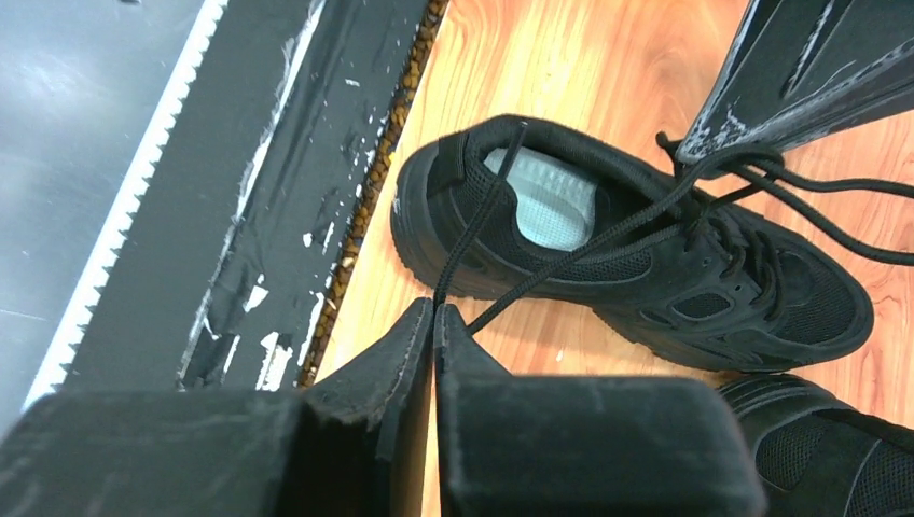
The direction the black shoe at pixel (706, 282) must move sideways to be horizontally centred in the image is left.
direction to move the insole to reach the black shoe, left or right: right
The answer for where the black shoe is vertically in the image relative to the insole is down.
